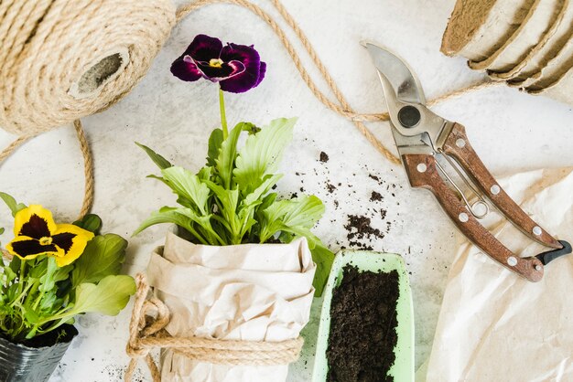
Query: What's the range from the camera to the purple pansy flower near (221, 64) (inches)?
Result: 23.2 in.
Query: What depth does the camera see the leafy plant near (242, 195) at (inches)?
Result: 22.4 in.
Query: distance from camera to the yellow pansy flower near (46, 237) (inches)?
Result: 23.4 in.
Query: Tell me the distance between the yellow pansy flower near (46, 237) and the purple pansy flower near (221, 64). In inches, please.
Result: 6.5 in.
Query: what is distance of the shears wooden handle near (497, 196) to the camera
In inches, please.
Result: 24.0 in.
